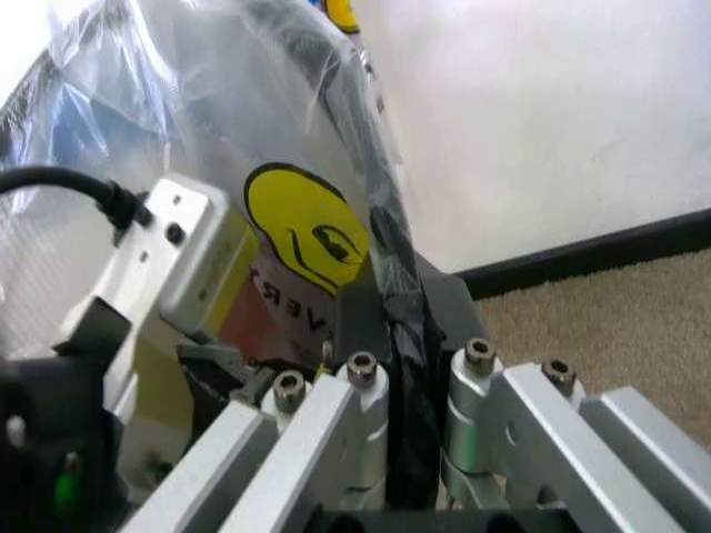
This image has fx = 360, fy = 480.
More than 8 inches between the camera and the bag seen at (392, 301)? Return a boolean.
false
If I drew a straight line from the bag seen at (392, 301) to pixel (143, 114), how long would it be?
4.7 inches
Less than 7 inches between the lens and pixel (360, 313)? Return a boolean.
true
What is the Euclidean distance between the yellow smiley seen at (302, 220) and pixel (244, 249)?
1.1 inches
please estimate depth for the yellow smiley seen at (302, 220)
5.3 inches
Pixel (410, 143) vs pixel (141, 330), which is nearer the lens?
pixel (141, 330)
